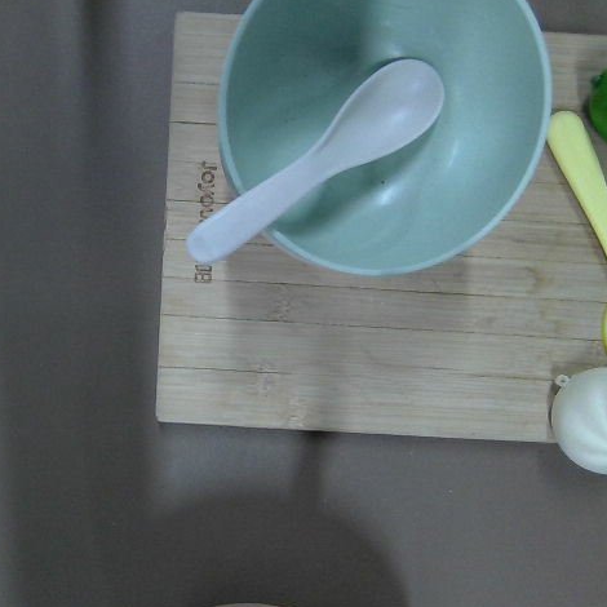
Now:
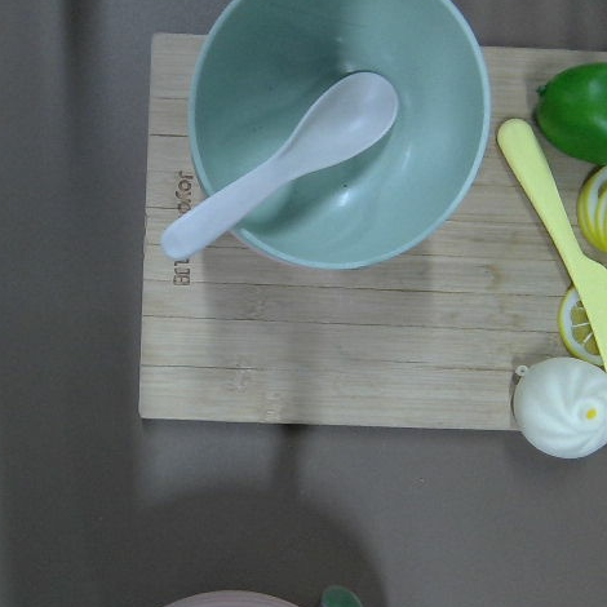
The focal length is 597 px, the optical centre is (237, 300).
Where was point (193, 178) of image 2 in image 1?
[217, 170]
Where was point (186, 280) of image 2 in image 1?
[208, 278]
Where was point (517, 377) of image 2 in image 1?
[556, 387]
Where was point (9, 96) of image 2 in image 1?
[22, 77]
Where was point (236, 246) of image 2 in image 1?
[263, 243]
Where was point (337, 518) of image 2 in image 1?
[361, 529]
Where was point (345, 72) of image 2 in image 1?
[387, 59]
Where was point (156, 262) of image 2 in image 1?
[177, 258]
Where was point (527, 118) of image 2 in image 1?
[577, 110]
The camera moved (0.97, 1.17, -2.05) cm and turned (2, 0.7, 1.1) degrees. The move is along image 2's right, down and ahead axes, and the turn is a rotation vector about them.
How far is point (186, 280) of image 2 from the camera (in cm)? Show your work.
Same point in image 1: (208, 278)
Lens distortion: small
Corrected for the turn = (208, 278) rotated by (-2, -0.7, -1.1) degrees = (200, 299)
Parallax in y = 299 - 280 = 19 px
Pixels from centre = 299 - 300 = -1 px
Depth = (focal length * move down - pixels from centre * move ahead) / parallax = (597 * 1.17 - (-1) * (-2.05)) / 19 = (698.49 - 2.05) / 19 = 696.44 / 19 = 36.7 cm
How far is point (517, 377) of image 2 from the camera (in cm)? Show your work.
Same point in image 1: (556, 387)
Lens distortion: small
Corrected for the turn = (556, 387) rotated by (-2, -0.7, -1.1) degrees = (550, 402)
Parallax in x = 550 - 517 = 33 px
Pixels from centre = 550 - 237 = 313 px
Depth = (focal length * move right - pixels from centre * move ahead) / parallax = (597 * 0.97 - 313 * (-2.05)) / 33 = (579.09 - (-641.65)) / 33 = 1220.74 / 33 = 37.0 cm
